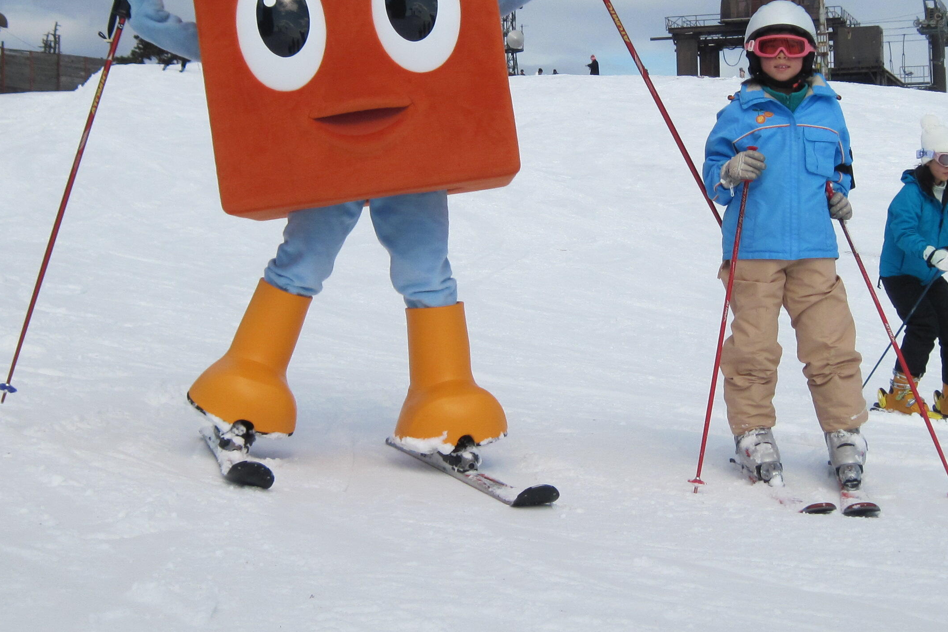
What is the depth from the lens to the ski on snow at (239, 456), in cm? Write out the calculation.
Edge pixels: (236, 421), (271, 487)
True size parallel to the image plane: about 23.0 cm
Apparent size = sqrt((271 - 236)^2 + (487 - 421)^2) = 75 px
Focal length: about 1200 px
Depth = focal length * true size / apparent size = 1200 * 23.0 / 75 = 368.0 cm
